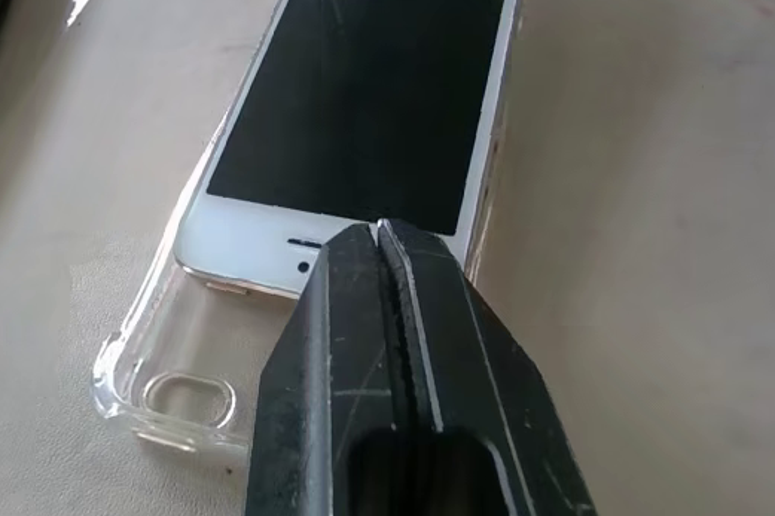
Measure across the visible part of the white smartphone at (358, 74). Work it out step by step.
Physical size ≈ 5.9 cm
Opposite edges: (256, 55), (497, 101)
Apparent size = sqrt((497 - 256)^2 + (101 - 55)^2) = 245 px
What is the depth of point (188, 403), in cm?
10.5
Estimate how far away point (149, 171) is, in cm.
14.1
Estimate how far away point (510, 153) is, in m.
0.12
